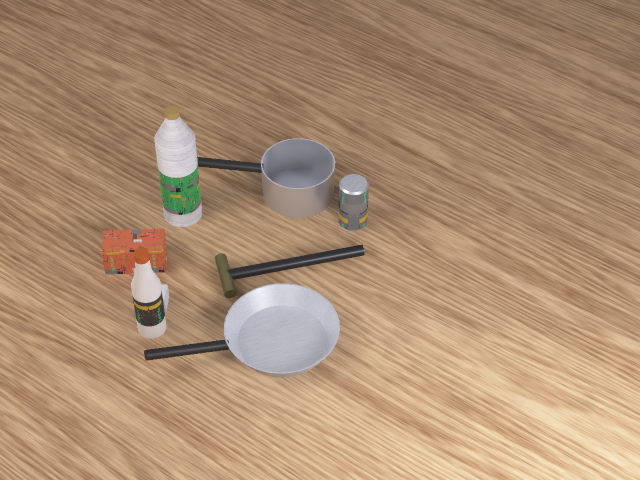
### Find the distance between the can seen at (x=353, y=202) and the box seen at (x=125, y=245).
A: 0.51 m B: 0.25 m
A

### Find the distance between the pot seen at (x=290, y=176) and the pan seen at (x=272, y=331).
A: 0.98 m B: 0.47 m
B

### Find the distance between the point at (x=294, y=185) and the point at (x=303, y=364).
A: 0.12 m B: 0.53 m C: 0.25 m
B

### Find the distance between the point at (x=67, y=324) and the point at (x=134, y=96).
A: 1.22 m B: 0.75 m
B

